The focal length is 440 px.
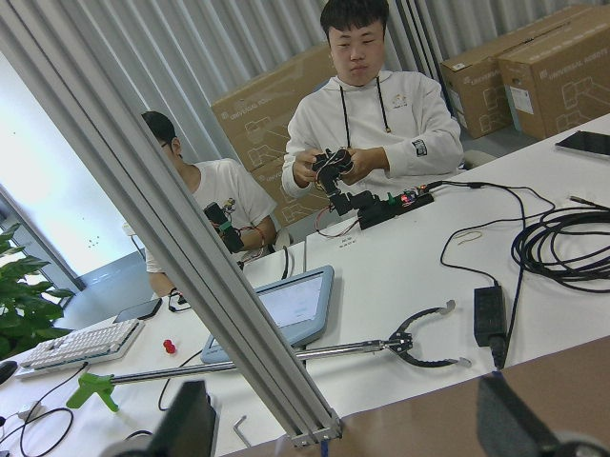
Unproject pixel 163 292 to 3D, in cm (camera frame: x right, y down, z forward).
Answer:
(-49.8, 22.3, 153.9)

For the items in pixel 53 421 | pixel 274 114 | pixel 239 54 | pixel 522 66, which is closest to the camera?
pixel 53 421

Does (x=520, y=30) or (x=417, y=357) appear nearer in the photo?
(x=417, y=357)

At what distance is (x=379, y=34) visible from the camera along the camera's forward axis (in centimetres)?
127.7

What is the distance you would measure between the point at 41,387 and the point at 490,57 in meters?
2.810

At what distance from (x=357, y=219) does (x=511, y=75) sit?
1943 millimetres

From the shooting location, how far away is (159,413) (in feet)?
2.956

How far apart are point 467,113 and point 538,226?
7.474 feet

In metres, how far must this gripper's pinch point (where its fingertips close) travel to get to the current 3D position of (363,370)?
0.630

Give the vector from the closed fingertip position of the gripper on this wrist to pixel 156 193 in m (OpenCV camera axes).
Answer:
(-0.153, -0.090, 0.257)

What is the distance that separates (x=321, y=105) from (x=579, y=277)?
3.256ft

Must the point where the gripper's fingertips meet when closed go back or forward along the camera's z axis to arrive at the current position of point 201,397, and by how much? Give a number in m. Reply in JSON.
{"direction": "back", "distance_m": 0.024}

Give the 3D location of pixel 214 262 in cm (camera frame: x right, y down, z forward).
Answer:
(-9.3, 3.4, 45.0)

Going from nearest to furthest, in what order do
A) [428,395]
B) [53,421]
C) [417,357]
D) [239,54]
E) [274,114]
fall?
1. [428,395]
2. [417,357]
3. [53,421]
4. [274,114]
5. [239,54]

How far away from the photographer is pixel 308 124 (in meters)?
1.506

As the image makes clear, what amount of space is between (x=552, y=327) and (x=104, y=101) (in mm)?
665

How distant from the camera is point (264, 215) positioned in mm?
1536

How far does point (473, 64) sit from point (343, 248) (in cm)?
216.2

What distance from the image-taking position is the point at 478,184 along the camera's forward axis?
107.3 cm

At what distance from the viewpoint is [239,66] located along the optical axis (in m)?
3.057

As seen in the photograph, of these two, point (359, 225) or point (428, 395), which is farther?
point (359, 225)

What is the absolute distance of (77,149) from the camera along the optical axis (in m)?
0.398

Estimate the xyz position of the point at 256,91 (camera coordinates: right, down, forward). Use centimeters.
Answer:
(-31.0, -84.5, 273.8)

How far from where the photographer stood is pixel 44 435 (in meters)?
1.015

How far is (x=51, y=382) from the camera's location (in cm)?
120.2

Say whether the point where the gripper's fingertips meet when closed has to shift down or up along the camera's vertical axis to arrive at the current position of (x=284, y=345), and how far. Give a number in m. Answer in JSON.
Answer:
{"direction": "down", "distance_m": 0.081}

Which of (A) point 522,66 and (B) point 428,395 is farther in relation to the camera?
(A) point 522,66
